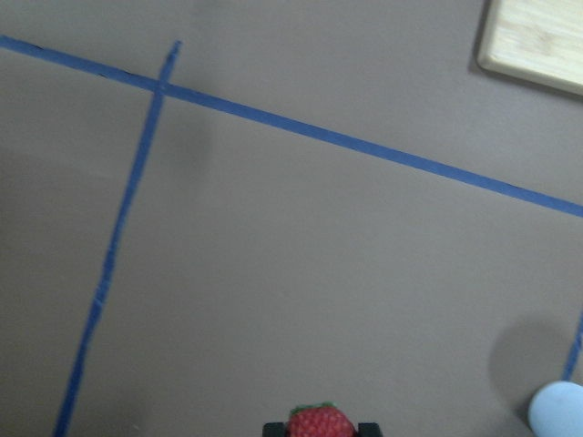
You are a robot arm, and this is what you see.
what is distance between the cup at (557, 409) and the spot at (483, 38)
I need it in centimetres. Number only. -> 30.7
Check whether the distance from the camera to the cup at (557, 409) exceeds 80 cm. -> No.
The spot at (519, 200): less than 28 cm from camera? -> No.
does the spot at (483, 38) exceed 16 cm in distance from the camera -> Yes.
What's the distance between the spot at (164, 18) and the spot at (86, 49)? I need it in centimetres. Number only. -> 6.6
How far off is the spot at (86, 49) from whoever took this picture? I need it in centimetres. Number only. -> 33.7
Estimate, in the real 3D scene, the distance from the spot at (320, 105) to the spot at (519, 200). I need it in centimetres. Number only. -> 18.7
